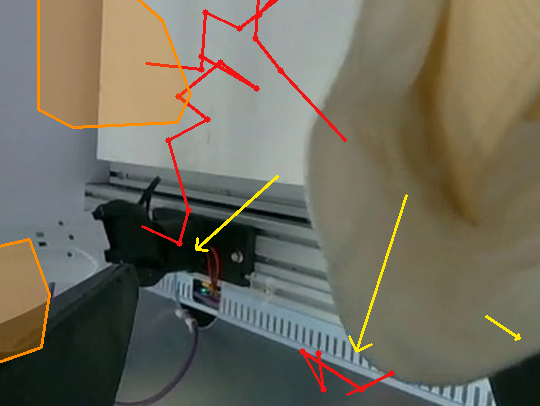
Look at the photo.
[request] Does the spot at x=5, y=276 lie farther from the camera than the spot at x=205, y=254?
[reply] nope
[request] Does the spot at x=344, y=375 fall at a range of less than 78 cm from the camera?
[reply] yep
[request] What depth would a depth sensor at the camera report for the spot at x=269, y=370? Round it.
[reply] 66 cm
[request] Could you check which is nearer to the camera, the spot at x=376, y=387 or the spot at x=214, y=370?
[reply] the spot at x=376, y=387
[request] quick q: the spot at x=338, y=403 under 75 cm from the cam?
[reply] yep
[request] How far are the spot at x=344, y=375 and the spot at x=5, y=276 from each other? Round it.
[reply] 33 cm
